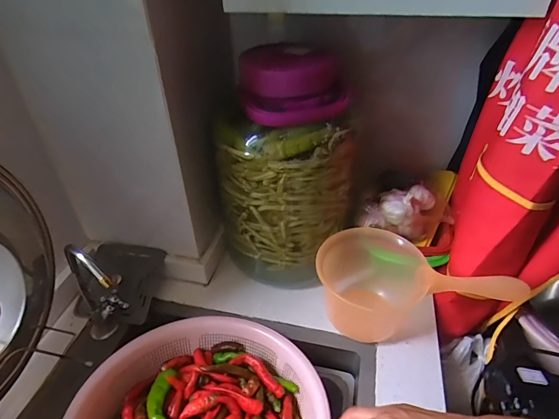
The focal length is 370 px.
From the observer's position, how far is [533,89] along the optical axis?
1.304 ft

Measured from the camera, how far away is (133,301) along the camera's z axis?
23.80 inches

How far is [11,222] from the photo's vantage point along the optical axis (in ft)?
1.50

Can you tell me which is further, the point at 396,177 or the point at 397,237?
the point at 396,177

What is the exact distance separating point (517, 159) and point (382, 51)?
0.23 meters

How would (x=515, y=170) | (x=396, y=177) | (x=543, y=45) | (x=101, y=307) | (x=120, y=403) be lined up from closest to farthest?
1. (x=543, y=45)
2. (x=515, y=170)
3. (x=120, y=403)
4. (x=101, y=307)
5. (x=396, y=177)

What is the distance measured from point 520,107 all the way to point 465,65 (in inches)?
7.17

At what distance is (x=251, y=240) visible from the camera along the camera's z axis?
576mm

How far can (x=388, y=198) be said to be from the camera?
23.58 inches

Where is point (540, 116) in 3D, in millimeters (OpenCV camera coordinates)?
(279, -99, 398)

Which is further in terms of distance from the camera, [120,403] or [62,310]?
[62,310]

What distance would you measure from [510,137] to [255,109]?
301 millimetres

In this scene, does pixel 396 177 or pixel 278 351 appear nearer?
pixel 278 351

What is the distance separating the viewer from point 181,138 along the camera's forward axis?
1.625 feet

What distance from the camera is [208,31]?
0.44 meters

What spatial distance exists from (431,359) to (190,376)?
355mm

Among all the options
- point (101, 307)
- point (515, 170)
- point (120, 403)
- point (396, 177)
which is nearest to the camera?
point (515, 170)

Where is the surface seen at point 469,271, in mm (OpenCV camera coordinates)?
(268, 87, 526)

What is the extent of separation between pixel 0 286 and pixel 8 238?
0.07 metres

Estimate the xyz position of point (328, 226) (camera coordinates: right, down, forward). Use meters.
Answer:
(0.074, 0.026, 0.568)

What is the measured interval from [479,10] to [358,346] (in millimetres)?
470

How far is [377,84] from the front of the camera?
62.1 cm

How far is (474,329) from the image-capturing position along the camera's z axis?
2.036ft
